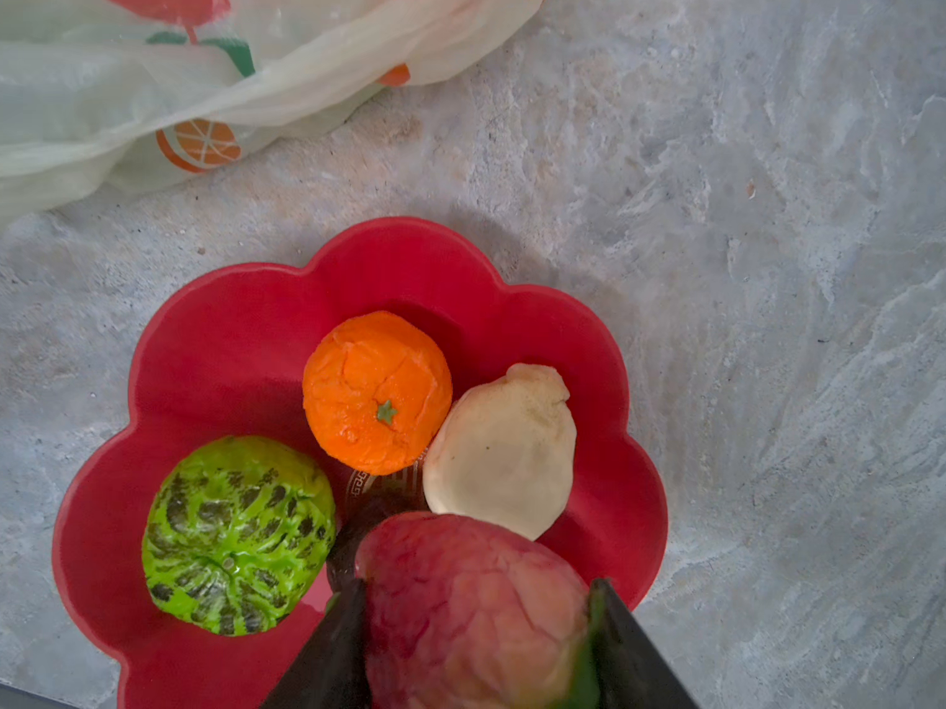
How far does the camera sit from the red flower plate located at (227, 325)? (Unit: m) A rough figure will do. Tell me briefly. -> The red flower plate located at (227, 325) is at a depth of 0.18 meters.
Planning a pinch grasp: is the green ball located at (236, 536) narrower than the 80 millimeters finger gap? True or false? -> true
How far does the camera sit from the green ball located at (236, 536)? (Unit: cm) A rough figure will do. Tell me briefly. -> Measured from the camera, the green ball located at (236, 536) is 15 centimeters away.
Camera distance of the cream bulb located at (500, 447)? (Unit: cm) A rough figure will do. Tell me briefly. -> The camera sees the cream bulb located at (500, 447) at a depth of 18 centimeters.
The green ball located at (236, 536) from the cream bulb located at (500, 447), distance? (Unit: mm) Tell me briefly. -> Straight-line distance, the green ball located at (236, 536) to the cream bulb located at (500, 447): 104 millimeters.
